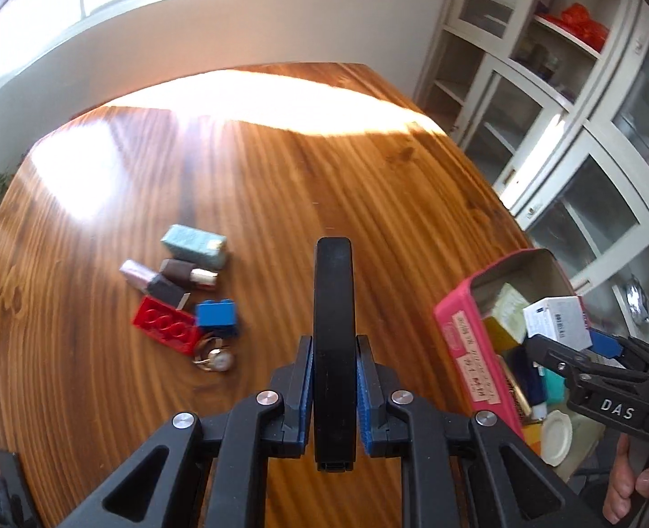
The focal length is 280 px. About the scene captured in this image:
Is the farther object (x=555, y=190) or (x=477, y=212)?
(x=555, y=190)

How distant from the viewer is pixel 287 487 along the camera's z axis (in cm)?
16.6

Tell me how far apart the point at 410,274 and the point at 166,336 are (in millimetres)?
244

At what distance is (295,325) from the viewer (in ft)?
0.791

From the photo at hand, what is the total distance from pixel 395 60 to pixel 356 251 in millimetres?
1316

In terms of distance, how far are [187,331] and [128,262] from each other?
10.5 centimetres

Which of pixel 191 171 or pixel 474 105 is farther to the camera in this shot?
pixel 474 105

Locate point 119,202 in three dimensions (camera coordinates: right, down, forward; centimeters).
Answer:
(-27.5, -8.4, 29.1)

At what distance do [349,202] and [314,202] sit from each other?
0.140ft

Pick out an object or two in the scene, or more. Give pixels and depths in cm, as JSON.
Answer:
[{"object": "bench", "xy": [290, 188], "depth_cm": 32.7}, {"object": "black comb", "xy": [333, 314], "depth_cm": 10.5}]

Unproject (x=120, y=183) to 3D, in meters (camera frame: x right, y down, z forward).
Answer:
(-0.295, -0.118, 0.308)

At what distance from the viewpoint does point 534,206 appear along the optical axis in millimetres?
836

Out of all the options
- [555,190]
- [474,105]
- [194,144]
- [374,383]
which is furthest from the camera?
[474,105]

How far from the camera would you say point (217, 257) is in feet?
0.800

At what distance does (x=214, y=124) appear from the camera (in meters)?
0.391

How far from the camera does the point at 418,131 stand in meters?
0.444

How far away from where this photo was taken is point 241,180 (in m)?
0.326

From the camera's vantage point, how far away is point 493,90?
2.762 ft
